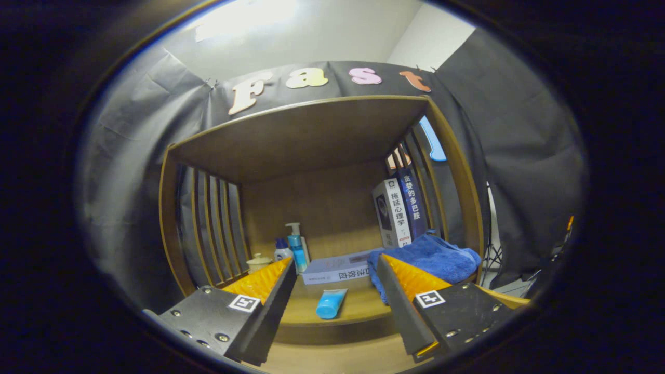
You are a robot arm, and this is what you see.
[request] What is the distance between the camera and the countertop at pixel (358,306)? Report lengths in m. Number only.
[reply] 0.240
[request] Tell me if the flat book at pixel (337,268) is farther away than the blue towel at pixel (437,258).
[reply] yes
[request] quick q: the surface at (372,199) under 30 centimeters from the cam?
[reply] no
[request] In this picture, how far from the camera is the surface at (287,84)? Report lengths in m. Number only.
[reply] 0.765
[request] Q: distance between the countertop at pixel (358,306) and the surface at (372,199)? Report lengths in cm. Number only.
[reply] 40.5
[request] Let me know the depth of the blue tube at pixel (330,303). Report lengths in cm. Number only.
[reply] 21.9
